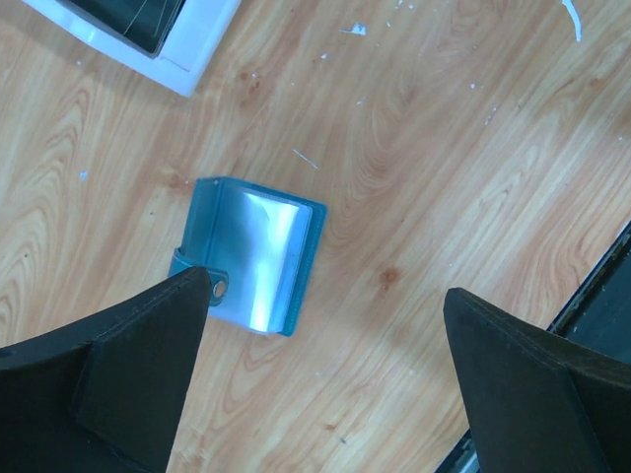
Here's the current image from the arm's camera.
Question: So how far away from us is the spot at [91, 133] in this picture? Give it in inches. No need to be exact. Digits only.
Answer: 13

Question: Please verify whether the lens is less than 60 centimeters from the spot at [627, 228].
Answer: Yes

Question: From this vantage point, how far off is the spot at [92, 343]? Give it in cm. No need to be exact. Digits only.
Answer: 9

